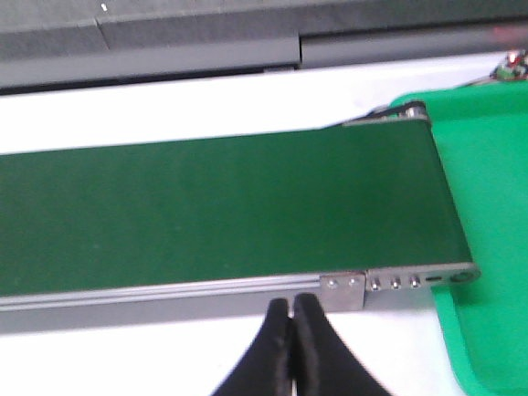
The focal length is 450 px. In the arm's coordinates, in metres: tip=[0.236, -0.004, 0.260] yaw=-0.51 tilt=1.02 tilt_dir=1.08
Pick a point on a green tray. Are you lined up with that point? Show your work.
Green tray: at (510, 139)
Spot straight below the gripper: below the picture
Error right in the picture ≈ 0.215 m
Error up in the picture ≈ 0.296 m
Picture right, in the arm's axes = (cos(yaw), sin(yaw)) = (cos(-0.51), sin(-0.51)) = (0.873, -0.488)
Picture up, in the arm's axes = (-sin(yaw), cos(yaw)) = (0.488, 0.873)
Move = error right × picture right + error up × picture up = 0.215 × (0.873, -0.488) + 0.296 × (0.488, 0.873) = (0.332, 0.153) m
Target = tip + move = (0.236, -0.004) + (0.332, 0.153) = (0.568, 0.149) m
Length of the move = √(0.332² + 0.153²) = 0.366 m
Lined up (within 0.02 m)? 0.366 ≥ 0.02, so no
